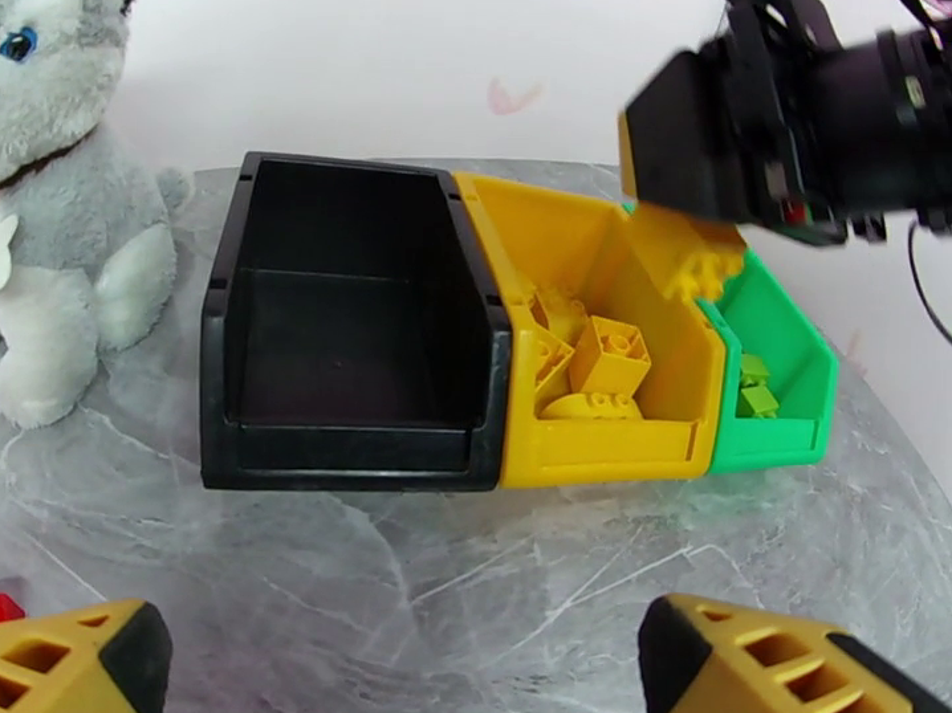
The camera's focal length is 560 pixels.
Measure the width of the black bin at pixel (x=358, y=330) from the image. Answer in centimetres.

11.7cm

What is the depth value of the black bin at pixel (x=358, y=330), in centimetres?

31.5cm

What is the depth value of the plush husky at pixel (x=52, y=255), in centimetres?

19.2cm

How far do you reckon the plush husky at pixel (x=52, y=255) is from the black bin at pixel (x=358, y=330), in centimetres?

17.3cm

